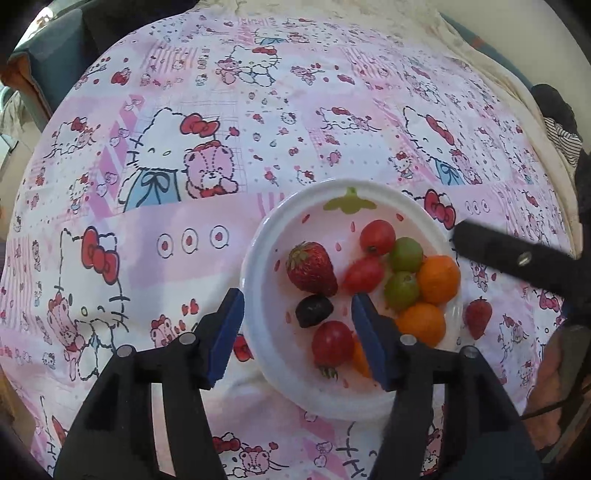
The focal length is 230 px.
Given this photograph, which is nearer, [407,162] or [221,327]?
[221,327]

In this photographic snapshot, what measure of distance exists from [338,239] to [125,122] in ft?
0.82

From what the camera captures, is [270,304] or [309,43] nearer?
[270,304]

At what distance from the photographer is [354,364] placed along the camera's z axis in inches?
5.71

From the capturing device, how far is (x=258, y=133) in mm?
205

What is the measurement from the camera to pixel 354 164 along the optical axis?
0.21 metres

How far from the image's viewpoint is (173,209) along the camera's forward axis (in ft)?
0.51

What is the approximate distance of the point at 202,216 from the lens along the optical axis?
16.1 cm

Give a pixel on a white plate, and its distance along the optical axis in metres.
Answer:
(255, 255), 0.153 metres

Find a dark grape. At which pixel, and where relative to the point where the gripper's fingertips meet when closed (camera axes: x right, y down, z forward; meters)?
[314,310], offset (0.013, 0.016, 0.021)

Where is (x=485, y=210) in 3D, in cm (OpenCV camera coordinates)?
(24.8, -3.5, 22.3)

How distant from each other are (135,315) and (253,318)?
0.09 m

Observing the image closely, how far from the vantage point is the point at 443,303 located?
161mm

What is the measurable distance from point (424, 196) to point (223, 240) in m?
0.20

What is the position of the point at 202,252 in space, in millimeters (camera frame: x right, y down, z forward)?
(-69, 11, 156)

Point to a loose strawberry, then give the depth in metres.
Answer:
(478, 318), 0.161 metres

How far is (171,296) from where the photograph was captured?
0.480 ft

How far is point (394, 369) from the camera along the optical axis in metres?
0.06

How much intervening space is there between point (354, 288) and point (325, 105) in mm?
214
